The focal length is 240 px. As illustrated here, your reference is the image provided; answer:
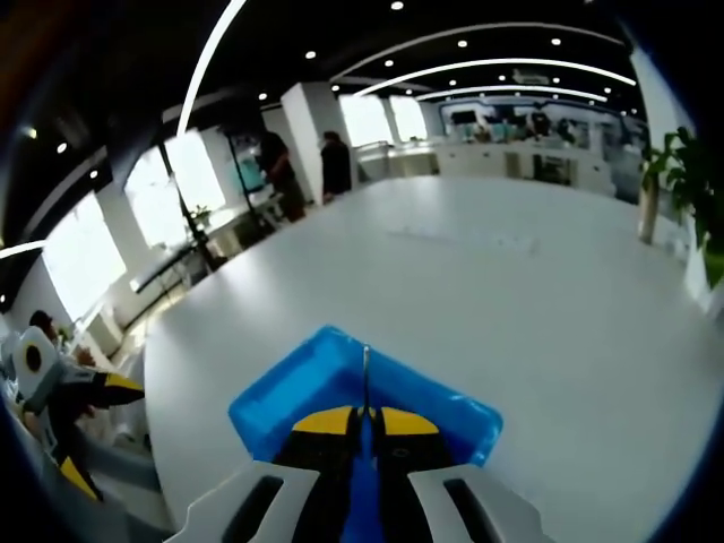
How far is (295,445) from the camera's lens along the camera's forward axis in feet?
0.215

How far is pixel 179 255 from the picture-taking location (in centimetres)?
59.4

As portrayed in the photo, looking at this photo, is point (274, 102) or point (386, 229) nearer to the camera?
point (386, 229)

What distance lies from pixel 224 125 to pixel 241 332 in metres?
1.824

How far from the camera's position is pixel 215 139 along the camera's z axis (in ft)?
9.394

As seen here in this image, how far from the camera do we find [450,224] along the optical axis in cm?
46.7

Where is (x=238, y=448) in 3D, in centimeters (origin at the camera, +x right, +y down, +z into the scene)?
(-12.5, 15.7, 17.4)

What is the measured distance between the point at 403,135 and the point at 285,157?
4.059 meters

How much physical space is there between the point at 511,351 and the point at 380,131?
18.003ft

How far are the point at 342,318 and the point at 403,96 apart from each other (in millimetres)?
6310

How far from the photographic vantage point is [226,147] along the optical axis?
1.445 metres

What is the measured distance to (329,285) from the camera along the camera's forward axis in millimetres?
386

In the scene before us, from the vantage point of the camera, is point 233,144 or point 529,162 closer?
point 233,144

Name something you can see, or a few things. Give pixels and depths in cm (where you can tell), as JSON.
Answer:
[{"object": "tweezers", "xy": [367, 368]}, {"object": "container", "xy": [329, 384], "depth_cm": 22.1}]

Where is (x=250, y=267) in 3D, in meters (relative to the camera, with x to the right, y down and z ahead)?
(-0.290, -0.057, 0.563)

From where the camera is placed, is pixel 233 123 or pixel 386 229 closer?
pixel 386 229

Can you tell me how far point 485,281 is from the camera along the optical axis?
29.4 centimetres

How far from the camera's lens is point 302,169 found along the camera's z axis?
3849mm
